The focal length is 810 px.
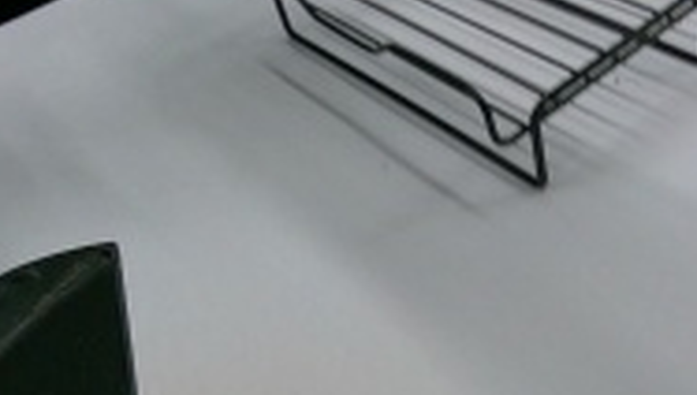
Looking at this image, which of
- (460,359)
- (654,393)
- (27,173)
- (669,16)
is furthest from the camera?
(27,173)

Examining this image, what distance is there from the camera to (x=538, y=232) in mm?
310

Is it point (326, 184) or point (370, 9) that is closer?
point (326, 184)

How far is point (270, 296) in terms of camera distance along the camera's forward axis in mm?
322

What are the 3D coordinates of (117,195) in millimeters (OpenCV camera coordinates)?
(-106, -1, 394)

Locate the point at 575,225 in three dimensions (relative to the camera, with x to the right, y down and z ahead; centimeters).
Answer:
(8.9, 1.1, 30.9)

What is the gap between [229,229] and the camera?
1.170ft

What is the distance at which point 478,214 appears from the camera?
0.326 m

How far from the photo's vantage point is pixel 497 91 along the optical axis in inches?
15.00

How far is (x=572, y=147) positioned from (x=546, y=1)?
0.120m

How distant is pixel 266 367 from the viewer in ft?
0.975

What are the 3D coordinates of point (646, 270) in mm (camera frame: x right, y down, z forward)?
(109, 26, 284)

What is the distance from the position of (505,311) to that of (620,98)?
5.04 inches

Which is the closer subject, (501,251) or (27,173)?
(501,251)

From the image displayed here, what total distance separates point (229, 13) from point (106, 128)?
0.365ft

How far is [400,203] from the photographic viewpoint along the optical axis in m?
0.343

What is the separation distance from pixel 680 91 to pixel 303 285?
0.614 feet

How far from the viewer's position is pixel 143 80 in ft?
1.527

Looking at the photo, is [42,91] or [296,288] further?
[42,91]

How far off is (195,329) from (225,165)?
0.097 m

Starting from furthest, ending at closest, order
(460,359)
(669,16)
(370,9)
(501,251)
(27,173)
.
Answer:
(370,9), (27,173), (669,16), (501,251), (460,359)

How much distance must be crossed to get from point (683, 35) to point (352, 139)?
0.553ft

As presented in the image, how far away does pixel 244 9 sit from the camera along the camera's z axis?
19.65 inches
